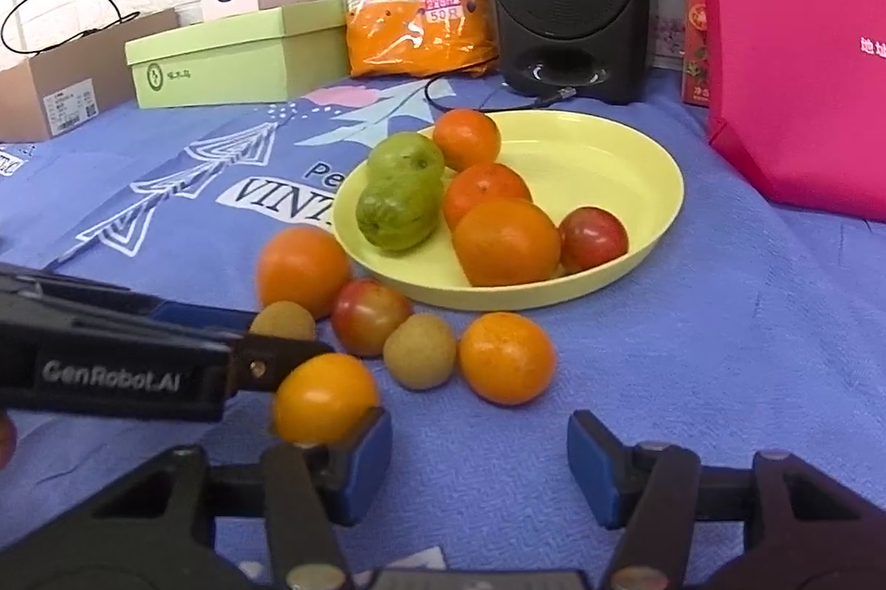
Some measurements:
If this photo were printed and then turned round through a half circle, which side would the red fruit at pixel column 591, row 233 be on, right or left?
Left
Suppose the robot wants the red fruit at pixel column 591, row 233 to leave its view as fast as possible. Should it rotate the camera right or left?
Left
